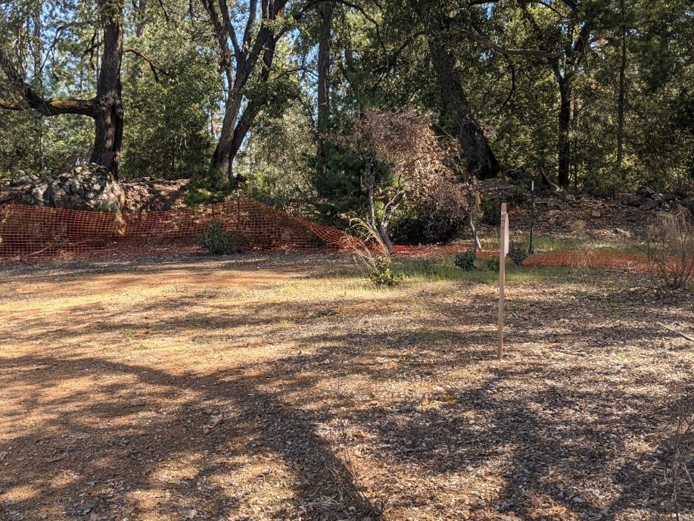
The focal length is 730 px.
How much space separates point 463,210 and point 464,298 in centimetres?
430

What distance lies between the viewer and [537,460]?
4476 millimetres

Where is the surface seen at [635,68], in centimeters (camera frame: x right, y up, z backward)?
(992, 664, -2533)

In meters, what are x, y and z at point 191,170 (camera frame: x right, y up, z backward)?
(-5.83, 3.37, -26.92)

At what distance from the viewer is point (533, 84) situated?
25764mm

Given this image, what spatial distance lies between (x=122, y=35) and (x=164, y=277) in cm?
1167

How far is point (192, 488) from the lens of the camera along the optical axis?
4415 millimetres

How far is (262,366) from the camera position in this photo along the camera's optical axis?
6.69 metres

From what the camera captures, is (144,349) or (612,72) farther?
(612,72)

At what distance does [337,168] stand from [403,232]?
2.21 m

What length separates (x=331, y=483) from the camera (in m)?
4.37

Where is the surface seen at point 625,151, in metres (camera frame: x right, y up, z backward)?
(10.09, 4.01, -26.95)

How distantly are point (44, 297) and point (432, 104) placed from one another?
12.6 meters

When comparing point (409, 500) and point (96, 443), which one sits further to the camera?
point (96, 443)

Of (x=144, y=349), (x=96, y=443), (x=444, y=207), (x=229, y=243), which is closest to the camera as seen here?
(x=96, y=443)

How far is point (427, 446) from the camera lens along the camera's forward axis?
4.77m

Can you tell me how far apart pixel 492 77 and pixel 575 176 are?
16.8 feet

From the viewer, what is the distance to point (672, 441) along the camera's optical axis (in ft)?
15.1

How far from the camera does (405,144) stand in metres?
12.4

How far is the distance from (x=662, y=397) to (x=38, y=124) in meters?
27.0

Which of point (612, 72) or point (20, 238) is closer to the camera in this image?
point (20, 238)

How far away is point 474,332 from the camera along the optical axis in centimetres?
755

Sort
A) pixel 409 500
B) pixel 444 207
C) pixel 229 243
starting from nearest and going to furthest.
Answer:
1. pixel 409 500
2. pixel 444 207
3. pixel 229 243
